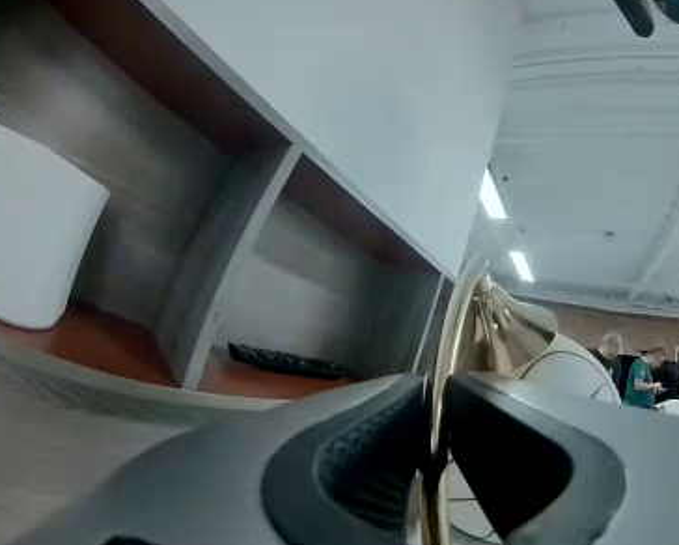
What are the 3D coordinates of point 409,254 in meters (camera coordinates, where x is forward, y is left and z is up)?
(0.408, -0.102, 0.026)

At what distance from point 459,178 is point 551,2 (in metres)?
1.385

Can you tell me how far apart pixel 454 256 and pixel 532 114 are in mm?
1808

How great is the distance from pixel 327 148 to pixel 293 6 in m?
0.213

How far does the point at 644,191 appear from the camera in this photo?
1.578 m

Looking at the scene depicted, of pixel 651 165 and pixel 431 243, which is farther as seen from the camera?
pixel 651 165

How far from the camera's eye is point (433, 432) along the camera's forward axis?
0.101 meters

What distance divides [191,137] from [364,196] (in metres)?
0.202

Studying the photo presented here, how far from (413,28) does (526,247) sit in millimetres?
4298

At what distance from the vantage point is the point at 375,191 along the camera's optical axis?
49.7cm

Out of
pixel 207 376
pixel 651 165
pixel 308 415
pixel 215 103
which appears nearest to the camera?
pixel 308 415

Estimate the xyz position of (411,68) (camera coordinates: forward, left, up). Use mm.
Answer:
(489, -128, 431)

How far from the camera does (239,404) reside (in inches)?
9.27

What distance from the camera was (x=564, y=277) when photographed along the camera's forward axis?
13.491ft

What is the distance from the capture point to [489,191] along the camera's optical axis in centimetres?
214.9

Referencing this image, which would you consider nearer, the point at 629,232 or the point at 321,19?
the point at 321,19

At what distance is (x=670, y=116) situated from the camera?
2.827 feet

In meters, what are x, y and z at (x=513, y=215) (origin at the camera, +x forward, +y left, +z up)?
(3.134, -2.254, 0.730)

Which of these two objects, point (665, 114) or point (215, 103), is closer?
point (215, 103)

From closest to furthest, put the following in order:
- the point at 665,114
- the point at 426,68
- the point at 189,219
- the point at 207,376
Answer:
the point at 207,376 → the point at 189,219 → the point at 426,68 → the point at 665,114

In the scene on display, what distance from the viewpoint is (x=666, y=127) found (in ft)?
3.100

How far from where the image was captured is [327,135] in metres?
0.403

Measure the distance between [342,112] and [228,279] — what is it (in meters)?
0.328
